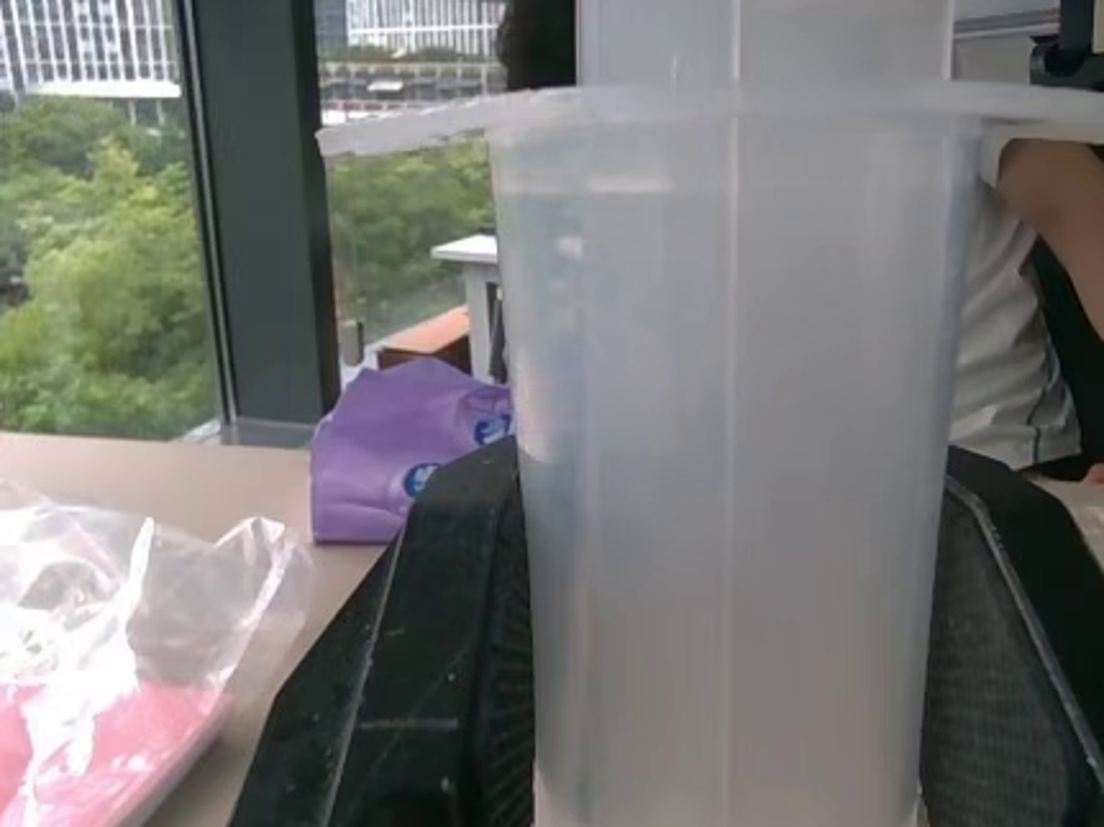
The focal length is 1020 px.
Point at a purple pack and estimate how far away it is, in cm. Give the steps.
Location: (416, 416)
Endpoints: (313, 512), (468, 374)
Apparent size = √((468 − 313)² + (512 − 374)²) = 208 px
Actual size ≈ 9.7 cm
Distance = focal length × actual size ÷ apparent size = 1020 × 9.7 ÷ 208 = 47.6 cm
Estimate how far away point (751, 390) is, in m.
0.07
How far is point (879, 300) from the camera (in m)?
0.07
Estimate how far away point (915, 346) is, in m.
0.07
